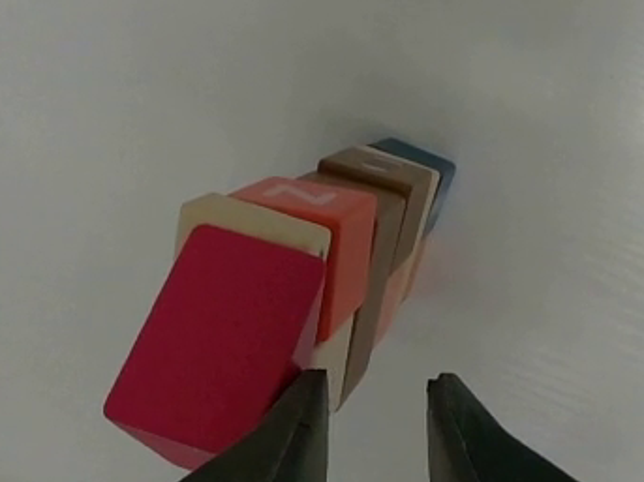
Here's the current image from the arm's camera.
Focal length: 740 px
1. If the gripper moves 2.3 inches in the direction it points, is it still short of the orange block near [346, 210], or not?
No.
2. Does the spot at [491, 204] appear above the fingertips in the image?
Yes.
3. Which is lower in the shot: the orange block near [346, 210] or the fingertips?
The fingertips.
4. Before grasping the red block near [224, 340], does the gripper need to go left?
Yes.
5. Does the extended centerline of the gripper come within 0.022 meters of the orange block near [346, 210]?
Yes.
